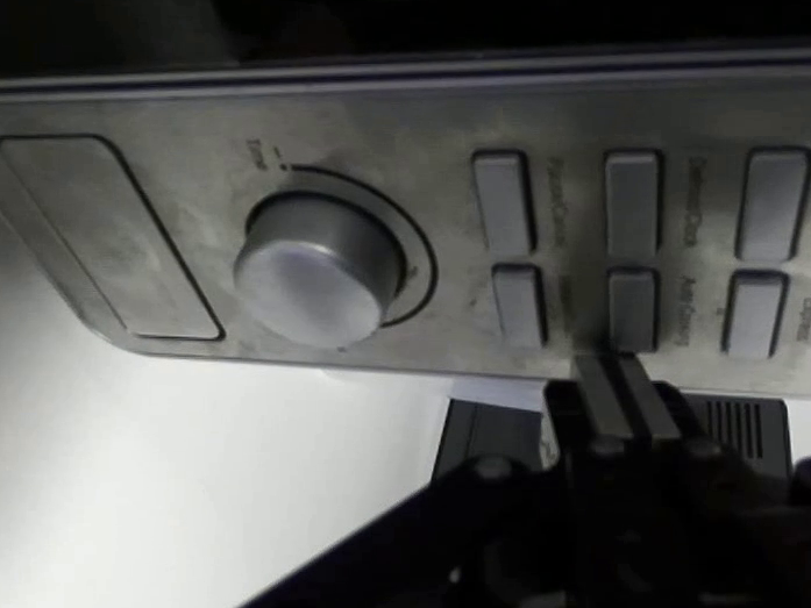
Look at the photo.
After rotating the picture half a turn, is the round knob on the right or left of the long button near (777, 169)?
Answer: right
Is the long button near (777, 169) farther from the right or left edge of the photo?
Answer: left
